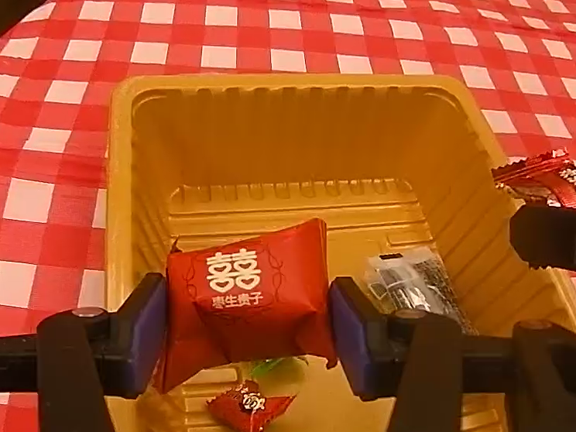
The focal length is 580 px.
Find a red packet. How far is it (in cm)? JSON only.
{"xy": [543, 180], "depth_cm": 18.5}
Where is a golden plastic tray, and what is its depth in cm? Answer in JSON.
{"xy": [212, 159], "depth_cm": 33.9}
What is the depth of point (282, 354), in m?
0.146
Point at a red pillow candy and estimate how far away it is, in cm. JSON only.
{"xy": [251, 299], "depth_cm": 14.0}
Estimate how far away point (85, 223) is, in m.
0.321
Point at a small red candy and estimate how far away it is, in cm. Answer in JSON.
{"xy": [242, 407], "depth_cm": 23.6}
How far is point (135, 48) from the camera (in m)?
0.450
